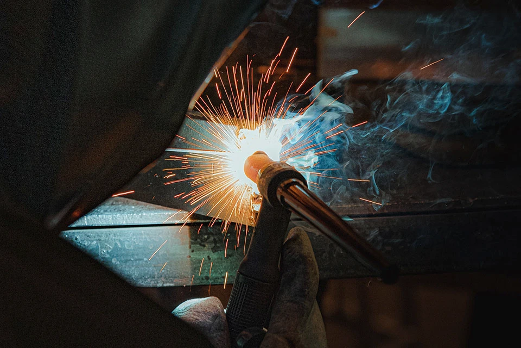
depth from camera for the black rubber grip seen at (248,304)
The range from the camera to the black rubber grip seen at (248,304) is 35.2 cm.
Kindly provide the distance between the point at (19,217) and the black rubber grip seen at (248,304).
The vector from the point at (19,217) to the black rubber grip seen at (248,304) has a length of 16.8 cm.
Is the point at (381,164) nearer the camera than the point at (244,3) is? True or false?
false
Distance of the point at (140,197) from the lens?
The point at (140,197) is at a depth of 47.6 cm.
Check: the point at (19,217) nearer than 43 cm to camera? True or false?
true
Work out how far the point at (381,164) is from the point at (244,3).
The real-world distance between the point at (381,164) and the point at (244,3) is approximately 23.6 cm.
